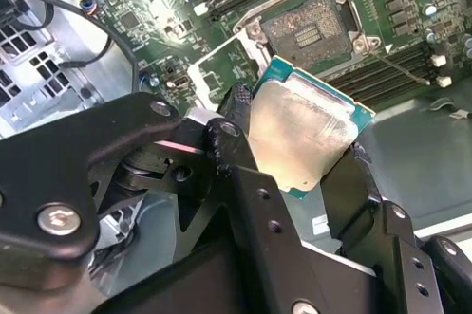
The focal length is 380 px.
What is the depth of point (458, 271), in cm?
10.2
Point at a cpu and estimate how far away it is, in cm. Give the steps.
Pixel: (304, 134)
Endpoints: (251, 103), (340, 158)
Size in the image = sqrt((340 - 251)^2 + (158 - 103)^2) = 105 px
Physical size ≈ 4.2 cm
Distance from the camera = focal length * physical size / size in the image = 380 * 4.2 / 105 = 15.2 cm
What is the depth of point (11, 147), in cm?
6.8
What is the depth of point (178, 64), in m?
0.316
